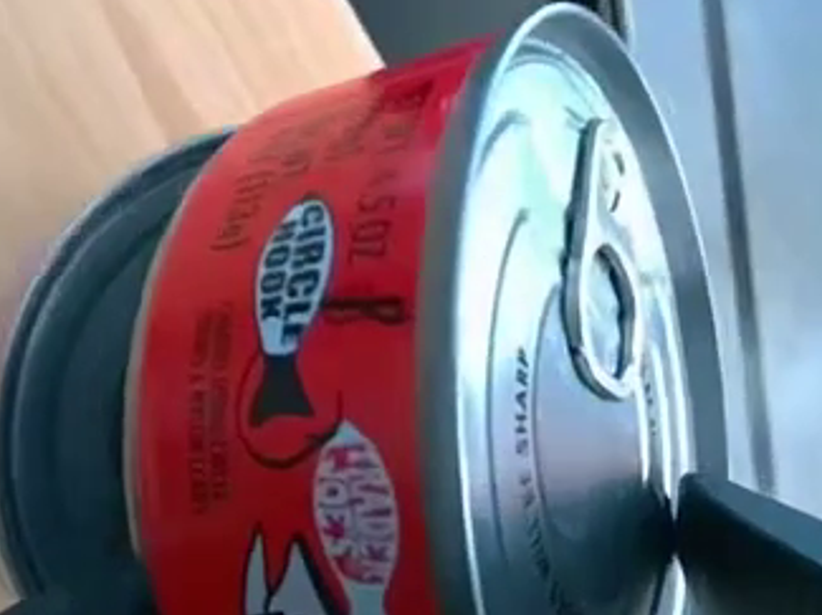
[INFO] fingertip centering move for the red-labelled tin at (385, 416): Left 11 mm, up 29 mm
